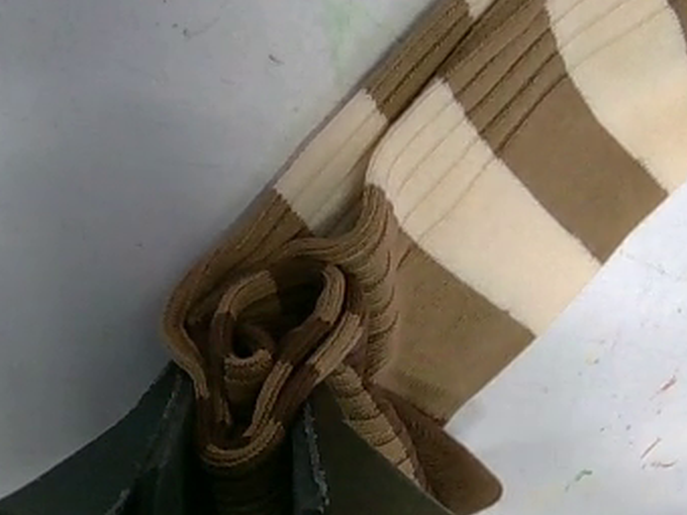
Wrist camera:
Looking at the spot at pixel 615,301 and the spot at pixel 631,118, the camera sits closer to the spot at pixel 631,118.
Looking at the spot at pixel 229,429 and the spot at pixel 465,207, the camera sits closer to the spot at pixel 229,429.
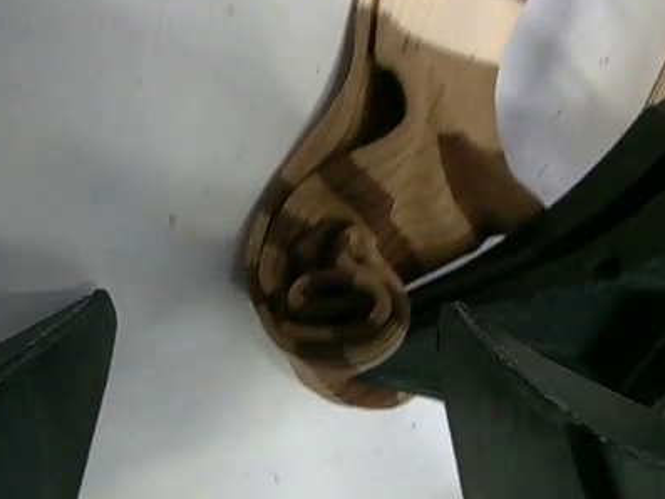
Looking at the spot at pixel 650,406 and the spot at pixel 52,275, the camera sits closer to the spot at pixel 52,275.
